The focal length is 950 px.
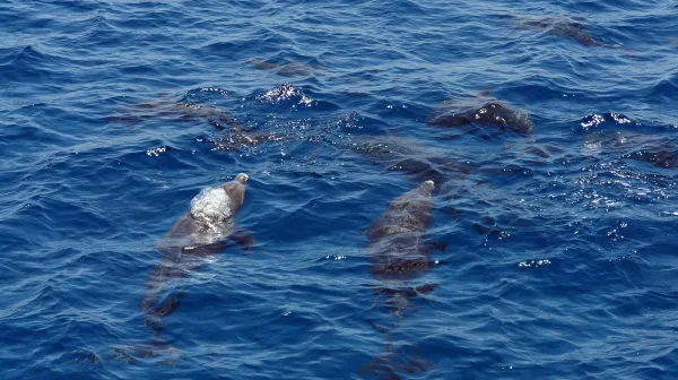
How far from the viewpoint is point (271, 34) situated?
104 feet

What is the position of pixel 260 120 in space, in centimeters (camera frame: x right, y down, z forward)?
(-209, -185, 2534)

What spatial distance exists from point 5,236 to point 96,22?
14.6 metres

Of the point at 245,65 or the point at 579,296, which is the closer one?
the point at 579,296

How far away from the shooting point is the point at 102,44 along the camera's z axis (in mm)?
30922

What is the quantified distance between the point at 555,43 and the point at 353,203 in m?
12.8

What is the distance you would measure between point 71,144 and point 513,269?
11.9 m

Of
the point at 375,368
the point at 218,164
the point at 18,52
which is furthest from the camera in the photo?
the point at 18,52

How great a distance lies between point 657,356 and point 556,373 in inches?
72.9

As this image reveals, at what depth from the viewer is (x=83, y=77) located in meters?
28.4

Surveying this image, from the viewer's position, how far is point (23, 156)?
77.1 feet

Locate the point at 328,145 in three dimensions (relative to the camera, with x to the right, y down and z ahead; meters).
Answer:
(-0.27, -1.13, 24.20)

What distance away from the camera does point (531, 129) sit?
25.0 meters

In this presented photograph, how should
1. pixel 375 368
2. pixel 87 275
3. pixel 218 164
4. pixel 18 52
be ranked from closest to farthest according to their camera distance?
pixel 375 368 < pixel 87 275 < pixel 218 164 < pixel 18 52

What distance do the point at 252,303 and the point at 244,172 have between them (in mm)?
5688

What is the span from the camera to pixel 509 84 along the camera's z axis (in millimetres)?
27672

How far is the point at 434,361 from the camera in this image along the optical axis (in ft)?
53.0

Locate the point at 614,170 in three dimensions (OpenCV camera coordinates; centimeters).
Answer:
(648, -47, 2244)

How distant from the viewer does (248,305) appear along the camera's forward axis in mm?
17750

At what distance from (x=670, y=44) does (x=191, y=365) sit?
21667 millimetres

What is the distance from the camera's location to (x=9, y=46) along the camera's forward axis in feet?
97.3

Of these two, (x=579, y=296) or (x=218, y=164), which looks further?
(x=218, y=164)

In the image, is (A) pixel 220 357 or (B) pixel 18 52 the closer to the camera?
(A) pixel 220 357
